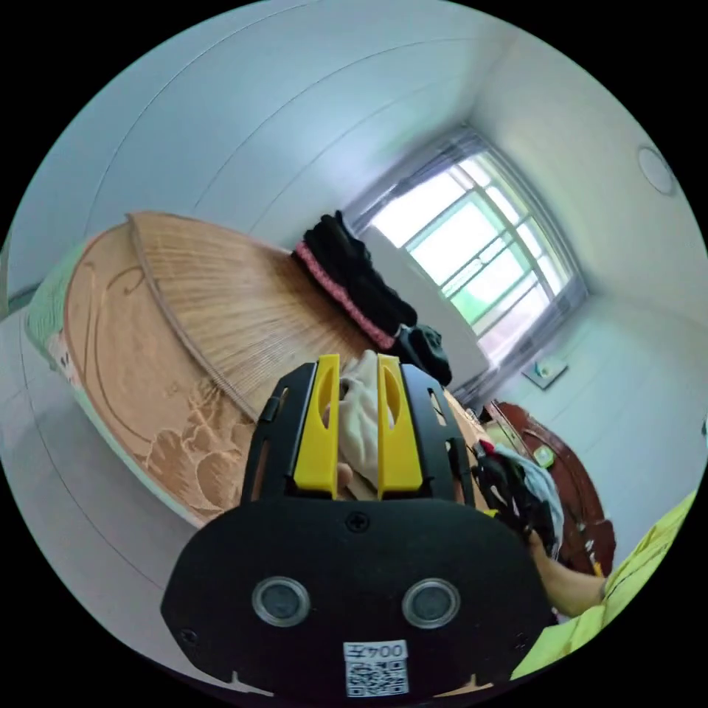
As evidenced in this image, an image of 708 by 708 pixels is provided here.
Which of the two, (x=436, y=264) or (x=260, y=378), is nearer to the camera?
(x=260, y=378)

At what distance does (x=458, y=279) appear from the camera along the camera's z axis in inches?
113.55

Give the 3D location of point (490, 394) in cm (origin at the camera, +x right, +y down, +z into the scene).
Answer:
(232.6, 57.4, 312.7)

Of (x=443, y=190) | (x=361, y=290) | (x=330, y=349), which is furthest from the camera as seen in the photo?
(x=443, y=190)

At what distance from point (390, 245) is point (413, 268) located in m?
0.483

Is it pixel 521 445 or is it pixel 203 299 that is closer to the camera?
pixel 203 299

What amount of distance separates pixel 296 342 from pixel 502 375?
3.734 meters

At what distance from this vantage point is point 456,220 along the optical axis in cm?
259.6

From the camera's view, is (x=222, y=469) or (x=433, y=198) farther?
(x=433, y=198)

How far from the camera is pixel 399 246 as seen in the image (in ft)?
9.237

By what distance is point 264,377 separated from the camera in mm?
336

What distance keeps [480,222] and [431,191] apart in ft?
3.017

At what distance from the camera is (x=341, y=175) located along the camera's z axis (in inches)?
73.75

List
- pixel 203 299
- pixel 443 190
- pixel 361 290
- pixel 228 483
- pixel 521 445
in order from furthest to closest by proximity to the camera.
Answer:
pixel 443 190 > pixel 521 445 > pixel 361 290 > pixel 203 299 > pixel 228 483

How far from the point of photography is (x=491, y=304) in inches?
116.07

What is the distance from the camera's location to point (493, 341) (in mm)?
3125

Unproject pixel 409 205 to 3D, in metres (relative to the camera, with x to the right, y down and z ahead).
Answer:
(0.825, -2.399, 2.609)

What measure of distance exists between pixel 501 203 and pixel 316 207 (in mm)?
3016

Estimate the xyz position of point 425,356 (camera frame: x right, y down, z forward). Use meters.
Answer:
(0.361, -0.027, 1.051)

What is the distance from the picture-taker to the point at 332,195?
2115mm

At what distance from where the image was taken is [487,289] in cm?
288.1

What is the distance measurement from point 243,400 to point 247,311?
0.737 ft

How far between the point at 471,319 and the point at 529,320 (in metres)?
1.147
